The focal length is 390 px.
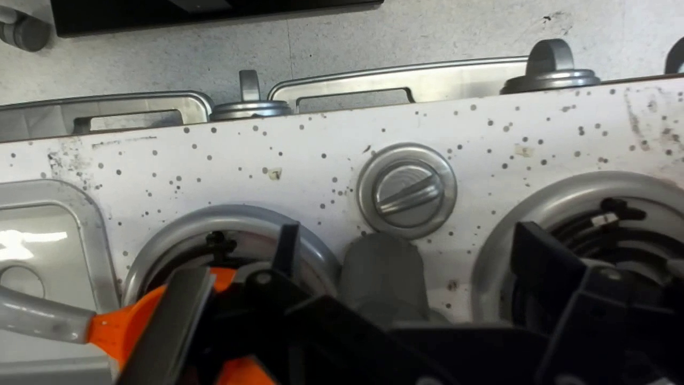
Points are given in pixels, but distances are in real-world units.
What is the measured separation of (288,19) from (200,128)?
1.952 ft

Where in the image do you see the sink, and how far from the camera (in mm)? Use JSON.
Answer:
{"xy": [64, 256], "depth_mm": 257}

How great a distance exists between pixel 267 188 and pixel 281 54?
0.593m

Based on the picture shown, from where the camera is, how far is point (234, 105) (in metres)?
0.244

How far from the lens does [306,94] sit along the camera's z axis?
1.106 ft

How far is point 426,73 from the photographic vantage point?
0.333 metres

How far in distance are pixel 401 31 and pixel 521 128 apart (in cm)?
59.1

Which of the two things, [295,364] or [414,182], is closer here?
[295,364]

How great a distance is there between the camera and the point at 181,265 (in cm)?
22.2

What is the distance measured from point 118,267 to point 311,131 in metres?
0.144

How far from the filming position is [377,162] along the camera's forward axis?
0.694 feet

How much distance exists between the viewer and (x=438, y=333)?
0.309 feet

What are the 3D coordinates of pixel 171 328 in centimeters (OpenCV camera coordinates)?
(-4.0, 3.2, 9.2)

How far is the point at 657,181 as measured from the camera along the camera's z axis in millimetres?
203

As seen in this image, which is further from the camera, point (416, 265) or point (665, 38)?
point (665, 38)

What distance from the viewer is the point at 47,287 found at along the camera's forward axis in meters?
0.275

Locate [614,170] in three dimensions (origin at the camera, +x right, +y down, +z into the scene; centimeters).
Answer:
(14.6, -1.2, 20.9)

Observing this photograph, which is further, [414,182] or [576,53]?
[576,53]
